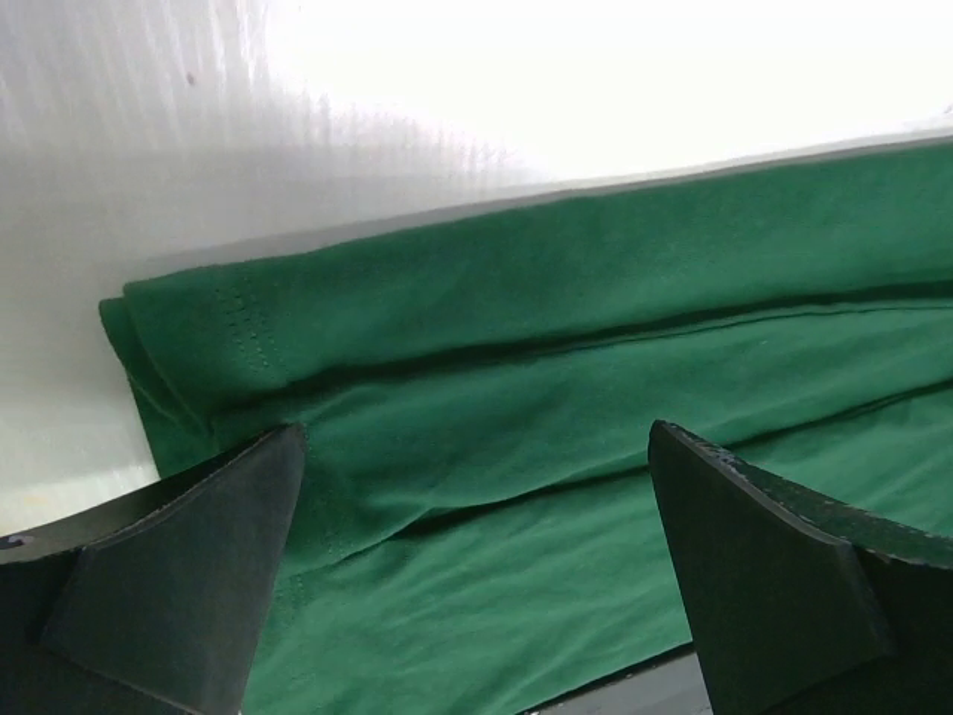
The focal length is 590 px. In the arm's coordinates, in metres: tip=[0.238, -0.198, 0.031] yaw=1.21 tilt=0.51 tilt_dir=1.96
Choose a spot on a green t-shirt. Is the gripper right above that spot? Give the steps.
Green t-shirt: at (521, 447)
Going straight down, the gripper lands at: (448, 412)
Offset right in the picture: about 0.023 m
Offset up in the picture: about -0.018 m
Picture right, in the arm's axes = (cos(yaw), sin(yaw)) = (cos(1.21), sin(1.21)) = (0.353, 0.936)
Picture up, in the arm's axes = (-sin(yaw), cos(yaw)) = (-0.936, 0.353)
Move = offset right * picture right + offset up * picture up = 0.023 * (0.353, 0.936) + (-0.018) * (-0.936, 0.353) = (0.025, 0.015) m
Goal = tip + move = (0.238, -0.198) + (0.025, 0.015) = (0.263, -0.183) m
Distance to move = sqrt(0.025^2 + 0.015^2) = 0.029 m
Lined up (within 0.02 m)? 0.029 >= 0.02, so no
